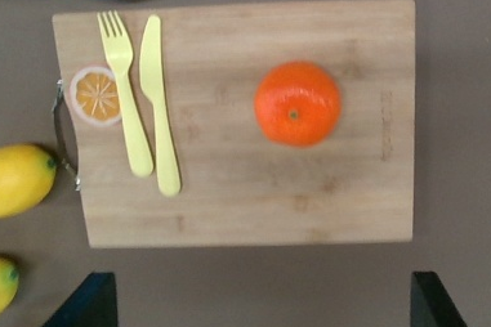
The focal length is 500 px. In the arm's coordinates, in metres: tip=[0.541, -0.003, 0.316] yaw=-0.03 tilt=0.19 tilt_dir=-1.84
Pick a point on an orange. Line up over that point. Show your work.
Orange: pixel (295, 103)
Going straight down, the gripper lands at: (297, 84)
Gap right in the picture ≈ -0.002 m
Gap up in the picture ≈ -0.014 m
Picture right, in the arm's axes = (cos(yaw), sin(yaw)) = (cos(-0.03), sin(-0.03)) = (1.000, -0.030)
Picture up, in the arm's axes = (-sin(yaw), cos(yaw)) = (0.030, 1.000)
Move = gap right × picture right + gap up × picture up = -0.002 × (1.000, -0.030) + (-0.014) × (0.030, 1.000) = (-0.002, -0.014) m
Goal = tip + move = (0.541, -0.003) + (-0.002, -0.014) = (0.539, -0.017) m
Distance to move = √((-0.002)² + (-0.014)²) = 0.014 m
Lined up before moving (within 0.02 m)? 0.014 < 0.02, so yes
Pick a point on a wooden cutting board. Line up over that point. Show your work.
Wooden cutting board: pixel (248, 206)
Going straight down, the gripper lands at: (297, 84)
Gap right in the picture ≈ -0.054 m
Gap up in the picture ≈ -0.135 m
Picture right, in the arm's axes = (cos(yaw), sin(yaw)) = (cos(-0.03), sin(-0.03)) = (1.000, -0.030)
Picture up, in the arm's axes = (-sin(yaw), cos(yaw)) = (0.030, 1.000)
Move = gap right × picture right + gap up × picture up = -0.054 × (1.000, -0.030) + (-0.135) × (0.030, 1.000) = (-0.058, -0.133) m
Goal = tip + move = (0.541, -0.003) + (-0.058, -0.133) = (0.483, -0.136) m
Distance to move = √((-0.058)² + (-0.133)²) = 0.145 m
Lined up before moving (within 0.02 m)? 0.145 ≥ 0.02, so no
